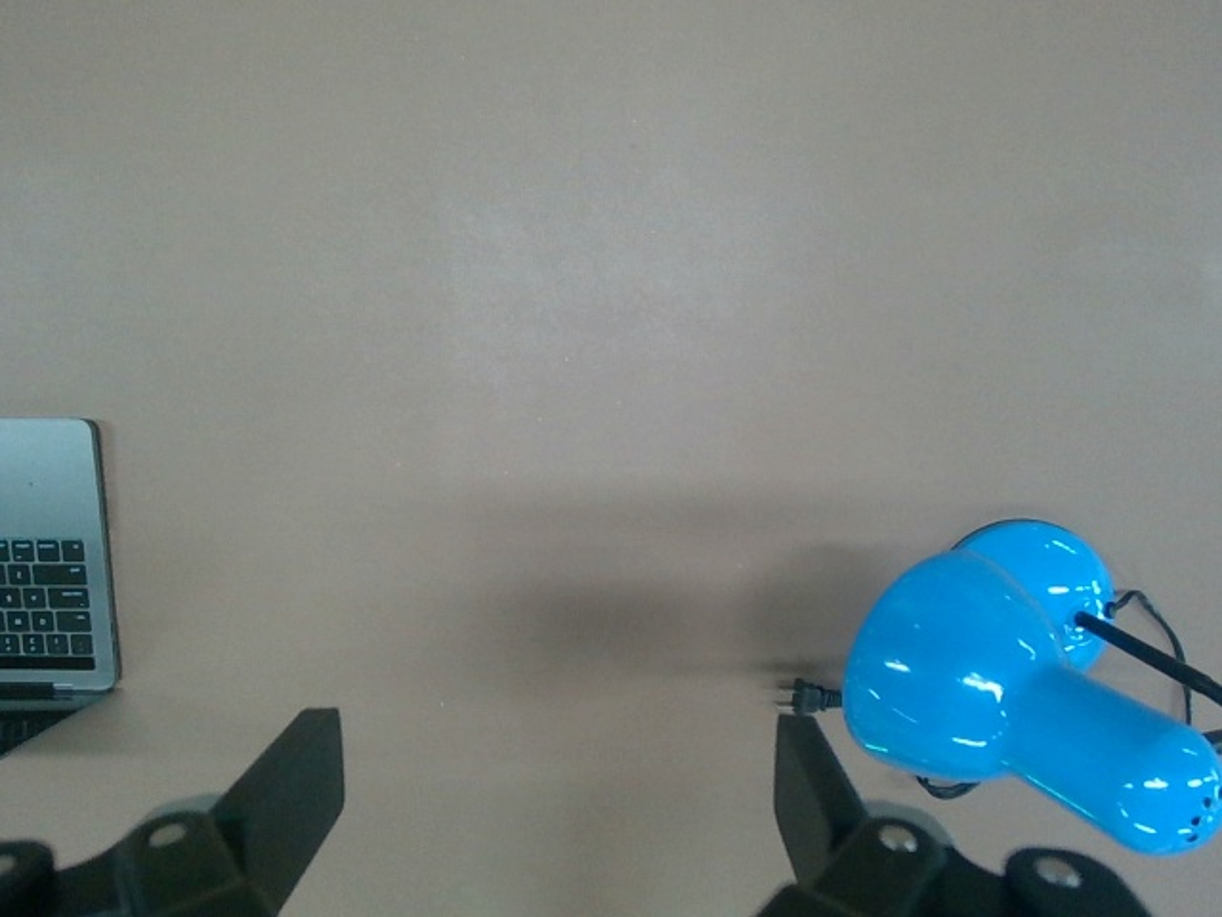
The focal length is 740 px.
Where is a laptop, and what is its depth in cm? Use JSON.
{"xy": [58, 597], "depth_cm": 56.0}
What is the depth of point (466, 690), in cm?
57.6
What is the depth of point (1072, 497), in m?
0.552
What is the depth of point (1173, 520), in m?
0.554
